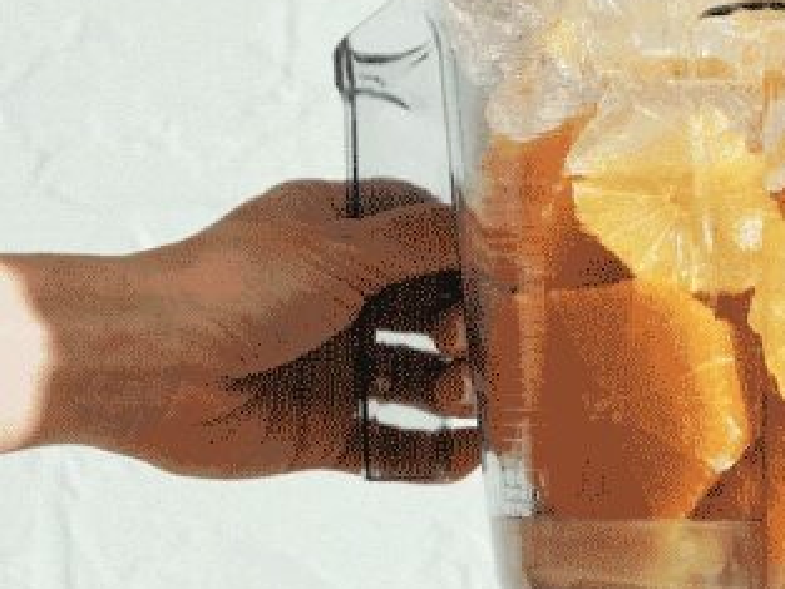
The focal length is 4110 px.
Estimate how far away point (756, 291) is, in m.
0.980
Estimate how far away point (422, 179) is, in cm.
109.1
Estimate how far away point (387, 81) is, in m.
1.085
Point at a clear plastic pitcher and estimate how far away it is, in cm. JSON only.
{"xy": [751, 131], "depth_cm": 97.5}
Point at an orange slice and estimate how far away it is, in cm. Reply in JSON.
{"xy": [628, 399], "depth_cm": 98.8}
